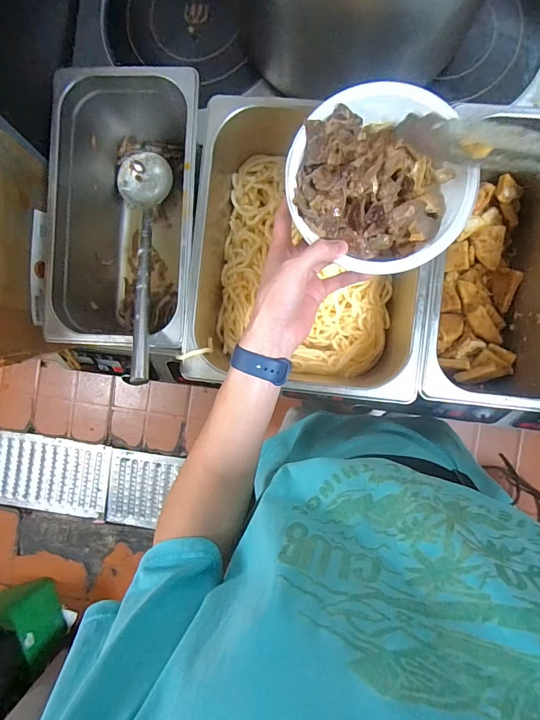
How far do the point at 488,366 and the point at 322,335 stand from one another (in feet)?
0.692

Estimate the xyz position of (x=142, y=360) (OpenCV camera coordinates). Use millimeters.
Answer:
(-137, 1, 421)

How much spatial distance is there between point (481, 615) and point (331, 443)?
0.271 m

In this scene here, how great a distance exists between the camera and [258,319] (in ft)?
1.191

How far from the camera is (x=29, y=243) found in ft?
1.620

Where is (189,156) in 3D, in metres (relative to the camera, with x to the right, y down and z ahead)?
(-0.092, -0.233, 0.447)

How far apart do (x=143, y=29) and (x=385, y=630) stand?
81.4 centimetres

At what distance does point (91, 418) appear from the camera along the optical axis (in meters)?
1.539

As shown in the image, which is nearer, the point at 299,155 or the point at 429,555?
the point at 429,555

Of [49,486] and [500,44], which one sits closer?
[500,44]

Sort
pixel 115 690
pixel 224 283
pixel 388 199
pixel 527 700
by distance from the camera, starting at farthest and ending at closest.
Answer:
pixel 224 283, pixel 388 199, pixel 115 690, pixel 527 700

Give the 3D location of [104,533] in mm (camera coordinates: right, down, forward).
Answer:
(-652, 685, 1539)

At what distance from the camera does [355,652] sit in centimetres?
19.7

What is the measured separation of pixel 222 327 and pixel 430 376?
0.870ft

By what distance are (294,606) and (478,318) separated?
1.442 feet

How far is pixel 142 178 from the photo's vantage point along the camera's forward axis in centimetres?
59.8

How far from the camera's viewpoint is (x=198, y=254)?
44.5cm

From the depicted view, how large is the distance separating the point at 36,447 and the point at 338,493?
1.629 m

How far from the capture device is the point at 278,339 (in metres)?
0.371

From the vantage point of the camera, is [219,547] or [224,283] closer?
[219,547]

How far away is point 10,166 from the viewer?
449 millimetres

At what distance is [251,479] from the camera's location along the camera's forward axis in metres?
0.392

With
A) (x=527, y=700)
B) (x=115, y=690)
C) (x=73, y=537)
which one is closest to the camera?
(x=527, y=700)
